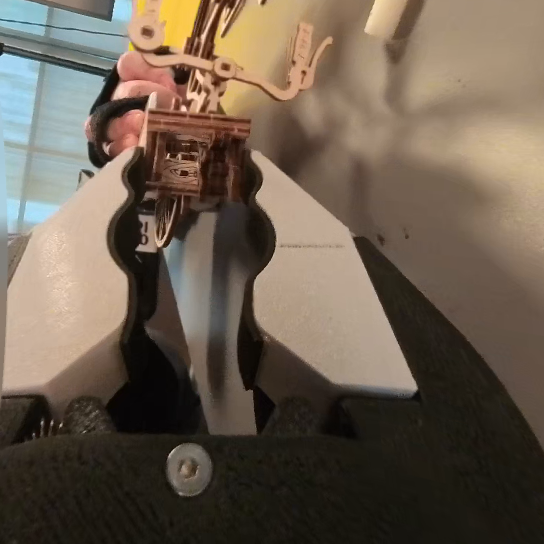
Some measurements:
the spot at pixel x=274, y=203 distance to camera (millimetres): 106
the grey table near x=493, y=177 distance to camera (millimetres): 97
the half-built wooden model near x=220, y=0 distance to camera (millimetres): 135
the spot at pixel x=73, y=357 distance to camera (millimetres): 66
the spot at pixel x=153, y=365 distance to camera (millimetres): 278
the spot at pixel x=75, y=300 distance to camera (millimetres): 75
